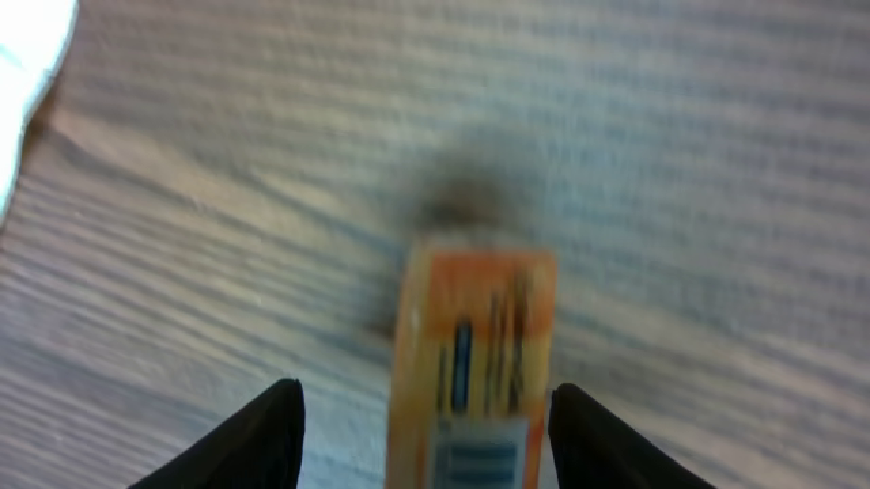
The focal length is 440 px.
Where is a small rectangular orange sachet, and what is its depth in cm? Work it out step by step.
Position in the image: (479, 292)
Endpoints: (394, 362), (547, 372)
Apparent size = √((547 − 394)² + (372 − 362)²) = 153 px
Physical size ≈ 2.6 cm
Distance from the camera = focal length × physical size ÷ apparent size = 440 × 2.6 ÷ 153 = 7.5 cm
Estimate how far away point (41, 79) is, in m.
0.125
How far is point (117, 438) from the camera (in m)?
0.133
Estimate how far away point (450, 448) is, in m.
0.070
